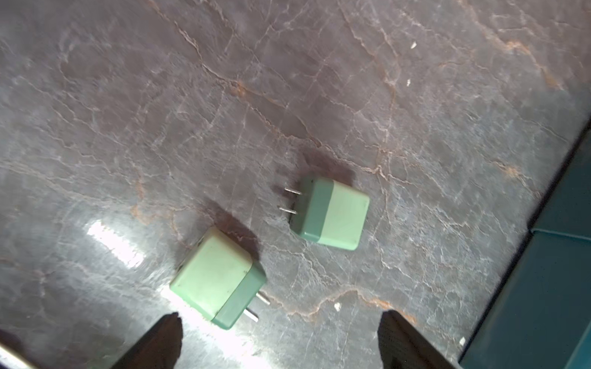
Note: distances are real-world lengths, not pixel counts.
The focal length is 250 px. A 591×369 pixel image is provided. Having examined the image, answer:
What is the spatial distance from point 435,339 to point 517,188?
6.35 inches

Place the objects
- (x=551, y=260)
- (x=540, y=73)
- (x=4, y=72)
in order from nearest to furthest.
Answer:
(x=4, y=72)
(x=551, y=260)
(x=540, y=73)

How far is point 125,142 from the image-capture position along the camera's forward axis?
14.9 cm

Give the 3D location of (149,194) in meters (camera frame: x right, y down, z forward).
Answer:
(-0.094, 0.006, 0.156)

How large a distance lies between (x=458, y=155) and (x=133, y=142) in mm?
265

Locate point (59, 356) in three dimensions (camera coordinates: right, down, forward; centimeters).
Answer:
(-14.5, 9.8, 14.4)

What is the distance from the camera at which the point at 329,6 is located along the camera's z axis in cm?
18.8

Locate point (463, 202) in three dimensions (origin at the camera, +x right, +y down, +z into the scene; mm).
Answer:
(155, 15, 243)

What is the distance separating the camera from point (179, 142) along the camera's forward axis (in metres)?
0.160

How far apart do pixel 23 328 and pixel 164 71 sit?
0.548 feet

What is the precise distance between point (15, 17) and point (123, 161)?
91 millimetres

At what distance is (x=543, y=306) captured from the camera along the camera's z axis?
0.744 ft

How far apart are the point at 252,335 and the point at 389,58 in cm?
22.9

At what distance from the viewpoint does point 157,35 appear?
5.98 inches

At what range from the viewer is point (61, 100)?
0.137 meters

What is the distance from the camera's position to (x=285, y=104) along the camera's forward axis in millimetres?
182

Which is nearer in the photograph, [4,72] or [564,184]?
[4,72]

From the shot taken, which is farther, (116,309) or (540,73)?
(540,73)

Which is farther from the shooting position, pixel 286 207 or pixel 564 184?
pixel 564 184

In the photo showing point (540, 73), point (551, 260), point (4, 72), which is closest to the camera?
point (4, 72)

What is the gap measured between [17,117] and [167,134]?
3.11 inches

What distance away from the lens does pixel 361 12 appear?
0.197 meters

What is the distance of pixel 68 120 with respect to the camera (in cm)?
13.9
